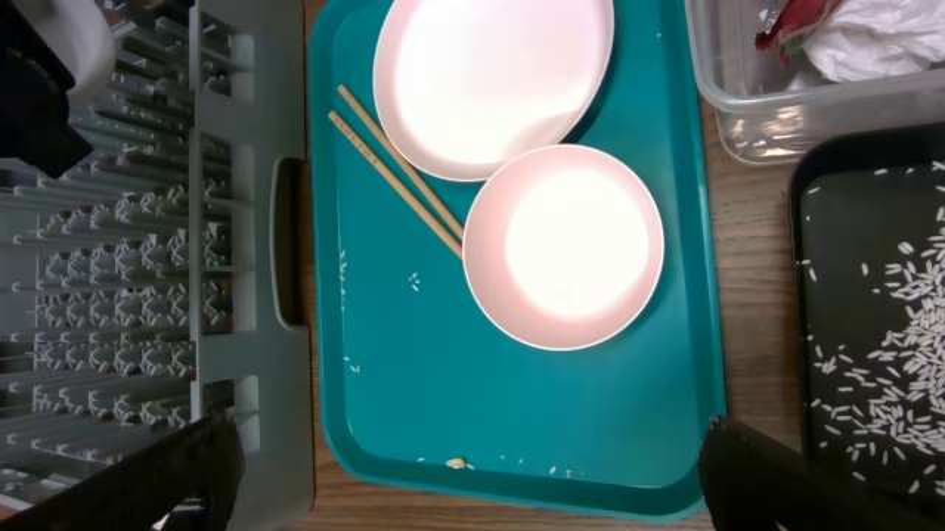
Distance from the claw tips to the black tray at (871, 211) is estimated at twenty-seven centimetres.
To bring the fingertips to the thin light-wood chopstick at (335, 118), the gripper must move twelve centimetres left, one centimetre up and thirty-six centimetres forward.
